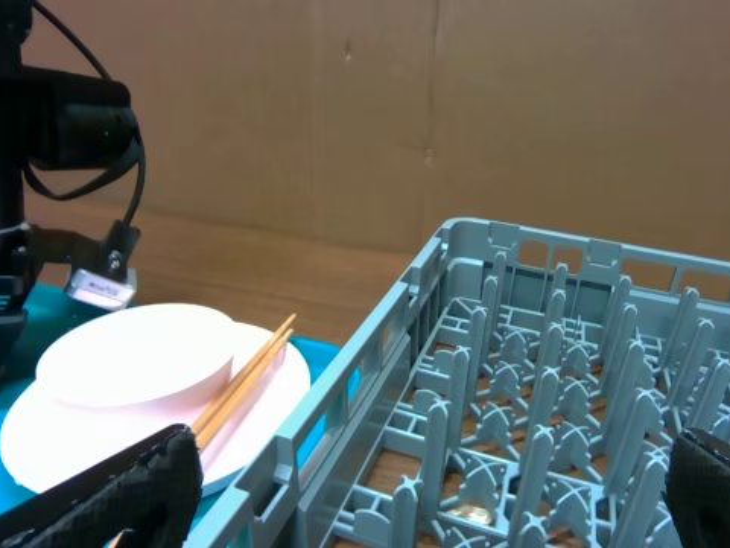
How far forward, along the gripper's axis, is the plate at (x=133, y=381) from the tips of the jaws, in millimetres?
Around 173 millimetres

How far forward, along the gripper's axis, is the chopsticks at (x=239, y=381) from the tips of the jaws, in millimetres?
Around 204 millimetres

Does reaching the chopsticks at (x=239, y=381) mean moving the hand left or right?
Left

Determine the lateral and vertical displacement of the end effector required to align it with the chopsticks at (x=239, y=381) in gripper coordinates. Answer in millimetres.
134 millimetres left and 138 millimetres down

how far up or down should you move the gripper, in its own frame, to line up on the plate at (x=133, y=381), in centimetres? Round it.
11 centimetres down

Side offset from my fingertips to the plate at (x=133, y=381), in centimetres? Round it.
18 centimetres left

